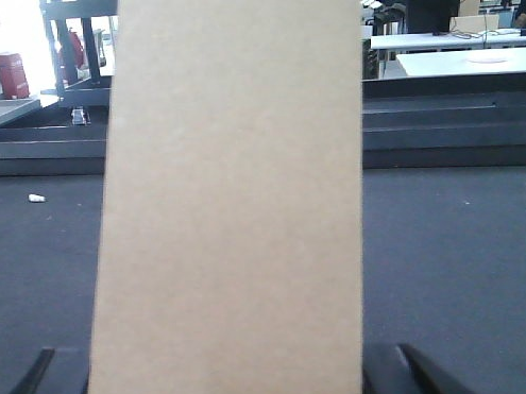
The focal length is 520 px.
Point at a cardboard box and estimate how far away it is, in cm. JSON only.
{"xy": [230, 212], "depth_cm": 9.1}
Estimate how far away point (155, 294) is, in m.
0.090
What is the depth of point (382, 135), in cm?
104.6
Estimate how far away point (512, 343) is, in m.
0.563
